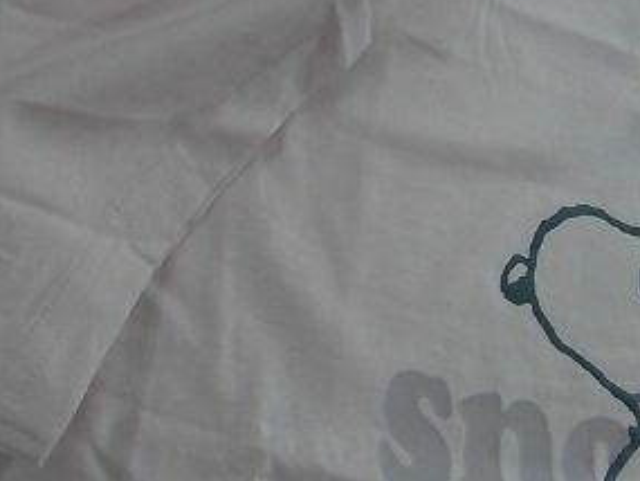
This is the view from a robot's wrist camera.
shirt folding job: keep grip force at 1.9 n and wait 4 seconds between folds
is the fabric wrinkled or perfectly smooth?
wrinkled

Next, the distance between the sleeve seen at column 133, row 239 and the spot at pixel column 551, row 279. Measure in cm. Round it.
15

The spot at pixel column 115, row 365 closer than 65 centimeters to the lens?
yes

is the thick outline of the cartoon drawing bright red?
no, it's a dark blue-grey

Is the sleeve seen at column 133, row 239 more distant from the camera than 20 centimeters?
yes

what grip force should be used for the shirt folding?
1.9 n

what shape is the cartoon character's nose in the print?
a small oval

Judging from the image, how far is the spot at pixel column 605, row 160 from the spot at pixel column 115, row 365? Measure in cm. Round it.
19

